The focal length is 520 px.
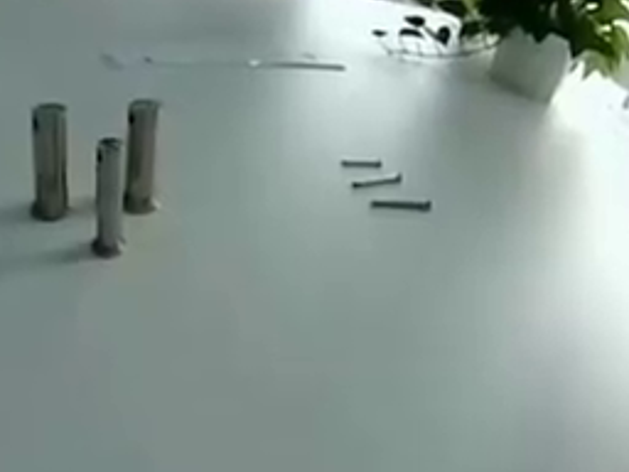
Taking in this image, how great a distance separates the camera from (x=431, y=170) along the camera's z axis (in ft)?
1.49

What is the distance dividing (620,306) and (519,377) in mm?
169

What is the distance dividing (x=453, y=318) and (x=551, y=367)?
0.07m

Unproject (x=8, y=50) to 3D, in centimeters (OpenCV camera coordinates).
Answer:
(-32.9, -21.9, 48.2)

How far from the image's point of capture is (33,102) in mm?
387

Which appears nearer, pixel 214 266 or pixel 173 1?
pixel 214 266

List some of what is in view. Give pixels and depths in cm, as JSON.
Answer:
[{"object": "metal pins", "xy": [111, 197], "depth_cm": 24.3}]

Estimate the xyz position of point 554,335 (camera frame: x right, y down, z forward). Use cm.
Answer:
(15.8, 6.0, 31.0)

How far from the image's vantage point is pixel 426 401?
0.778ft

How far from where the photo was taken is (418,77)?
0.72 m

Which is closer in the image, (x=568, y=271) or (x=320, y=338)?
(x=320, y=338)

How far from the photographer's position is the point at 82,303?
22.8 cm

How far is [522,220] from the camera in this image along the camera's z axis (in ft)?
1.41

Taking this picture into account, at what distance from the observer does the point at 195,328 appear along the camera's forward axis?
9.30 inches

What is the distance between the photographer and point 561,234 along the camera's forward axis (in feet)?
1.43

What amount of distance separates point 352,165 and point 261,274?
16.7 cm

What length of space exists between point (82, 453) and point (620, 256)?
1.566 ft

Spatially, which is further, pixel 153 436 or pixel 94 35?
pixel 94 35
